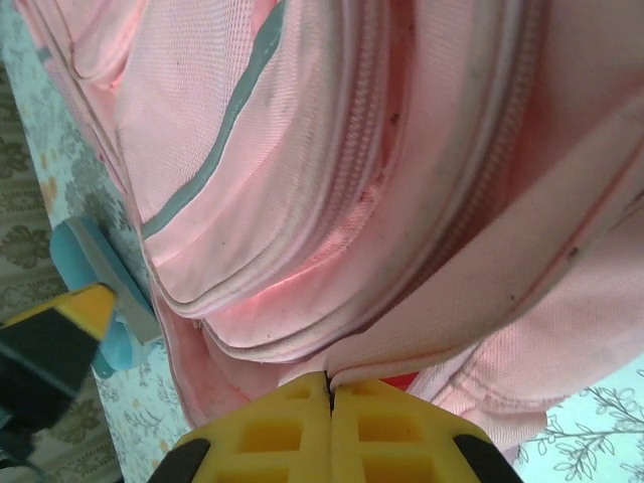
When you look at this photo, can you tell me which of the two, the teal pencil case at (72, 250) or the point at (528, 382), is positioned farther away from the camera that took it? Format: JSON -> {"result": "teal pencil case at (72, 250)"}
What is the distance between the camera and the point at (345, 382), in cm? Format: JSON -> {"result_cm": 8.4}
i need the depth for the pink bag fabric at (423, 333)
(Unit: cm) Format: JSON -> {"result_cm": 8.8}
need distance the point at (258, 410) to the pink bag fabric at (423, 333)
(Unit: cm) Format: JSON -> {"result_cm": 3.9}
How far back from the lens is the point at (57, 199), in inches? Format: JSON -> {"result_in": 20.4}
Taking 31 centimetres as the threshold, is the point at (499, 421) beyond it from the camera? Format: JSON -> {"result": false}
